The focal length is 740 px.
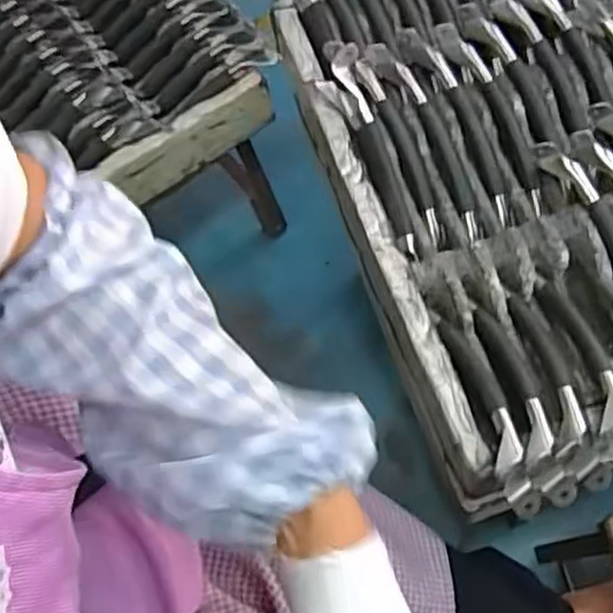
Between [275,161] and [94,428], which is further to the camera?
[275,161]

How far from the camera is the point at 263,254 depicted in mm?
1527

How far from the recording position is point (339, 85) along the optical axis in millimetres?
698

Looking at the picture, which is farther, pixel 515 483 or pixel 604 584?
pixel 604 584

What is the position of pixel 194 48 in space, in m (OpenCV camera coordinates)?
(-0.134, -0.325, 0.964)

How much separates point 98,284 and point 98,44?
725 millimetres

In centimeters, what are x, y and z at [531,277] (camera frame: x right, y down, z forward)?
(20.3, -2.6, 63.4)

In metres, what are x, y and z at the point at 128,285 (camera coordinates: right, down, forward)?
(-0.086, -0.010, 0.384)

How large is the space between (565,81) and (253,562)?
1.777ft

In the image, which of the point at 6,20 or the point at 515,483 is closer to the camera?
the point at 515,483

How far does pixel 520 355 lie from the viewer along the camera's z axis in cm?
61.1

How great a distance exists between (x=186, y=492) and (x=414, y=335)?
304 millimetres

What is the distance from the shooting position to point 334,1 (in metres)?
0.783

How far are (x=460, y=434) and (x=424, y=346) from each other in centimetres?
7.9

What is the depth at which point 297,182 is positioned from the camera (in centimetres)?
144.9

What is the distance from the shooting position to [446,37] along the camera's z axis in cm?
70.1

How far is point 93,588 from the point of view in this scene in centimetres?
43.3

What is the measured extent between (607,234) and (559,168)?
0.073m

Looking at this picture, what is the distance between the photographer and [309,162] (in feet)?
4.654

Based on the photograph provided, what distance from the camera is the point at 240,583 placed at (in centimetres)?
51.7

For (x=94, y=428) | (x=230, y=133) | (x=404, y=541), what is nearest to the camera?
(x=94, y=428)

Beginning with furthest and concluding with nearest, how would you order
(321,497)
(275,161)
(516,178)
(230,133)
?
(275,161) > (230,133) > (516,178) > (321,497)

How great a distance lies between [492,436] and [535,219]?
216 millimetres
